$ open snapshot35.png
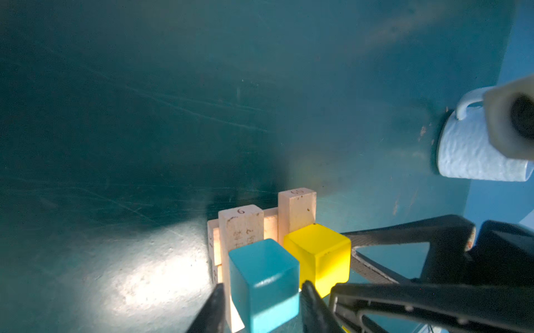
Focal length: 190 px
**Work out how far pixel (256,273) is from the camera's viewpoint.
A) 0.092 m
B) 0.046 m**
A) 0.092 m

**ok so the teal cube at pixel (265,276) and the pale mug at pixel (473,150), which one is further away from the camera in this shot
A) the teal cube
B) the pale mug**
B) the pale mug

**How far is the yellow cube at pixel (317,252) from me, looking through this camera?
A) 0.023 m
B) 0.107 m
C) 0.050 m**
B) 0.107 m

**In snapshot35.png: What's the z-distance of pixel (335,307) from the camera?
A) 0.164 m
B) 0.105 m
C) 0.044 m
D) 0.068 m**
B) 0.105 m

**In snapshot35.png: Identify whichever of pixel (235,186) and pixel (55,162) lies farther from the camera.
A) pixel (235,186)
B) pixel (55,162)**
A) pixel (235,186)

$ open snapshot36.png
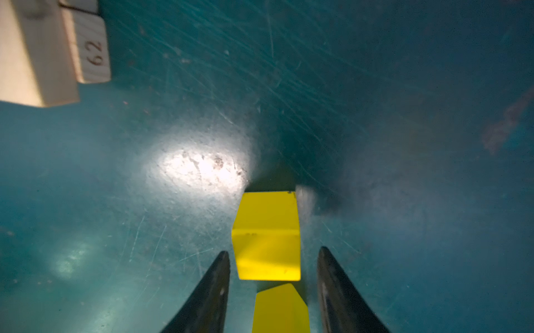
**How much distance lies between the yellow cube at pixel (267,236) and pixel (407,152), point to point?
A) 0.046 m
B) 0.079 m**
B) 0.079 m

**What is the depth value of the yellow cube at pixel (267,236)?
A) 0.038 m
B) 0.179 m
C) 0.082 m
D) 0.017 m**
C) 0.082 m

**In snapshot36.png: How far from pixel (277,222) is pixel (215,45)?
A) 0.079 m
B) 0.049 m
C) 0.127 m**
A) 0.079 m

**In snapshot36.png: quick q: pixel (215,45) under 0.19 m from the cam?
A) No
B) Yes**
B) Yes

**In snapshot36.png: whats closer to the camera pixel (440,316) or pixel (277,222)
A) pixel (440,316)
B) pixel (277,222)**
B) pixel (277,222)

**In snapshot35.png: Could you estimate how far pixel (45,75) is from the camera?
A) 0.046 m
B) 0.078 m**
B) 0.078 m

